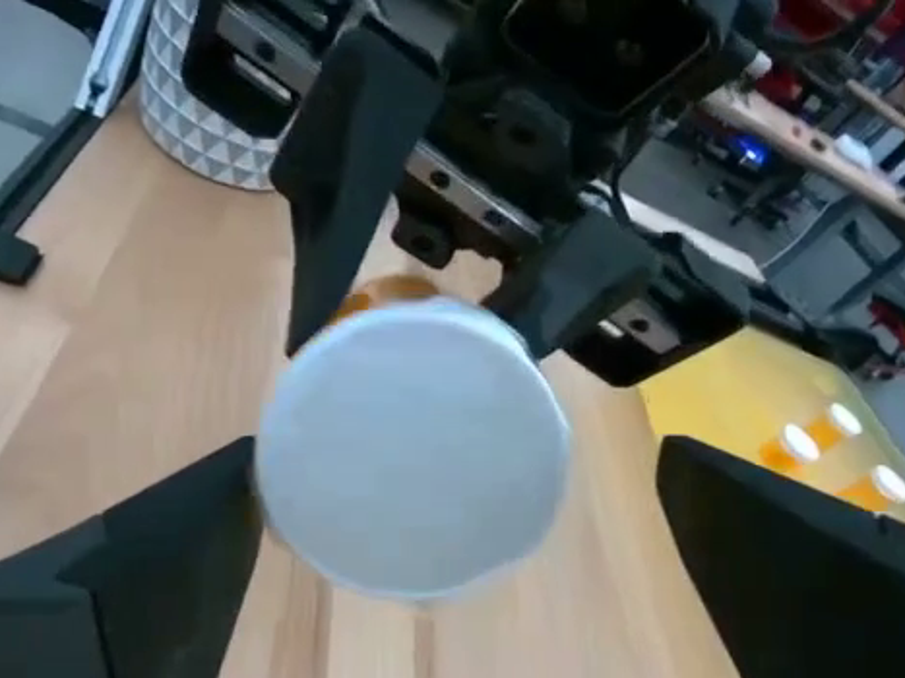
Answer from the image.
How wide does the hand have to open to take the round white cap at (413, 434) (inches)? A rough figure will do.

2 in

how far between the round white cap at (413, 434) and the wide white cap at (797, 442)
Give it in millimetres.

410 mm

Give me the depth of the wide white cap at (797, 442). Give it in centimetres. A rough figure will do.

41 cm

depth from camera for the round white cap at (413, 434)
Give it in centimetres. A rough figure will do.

9 cm

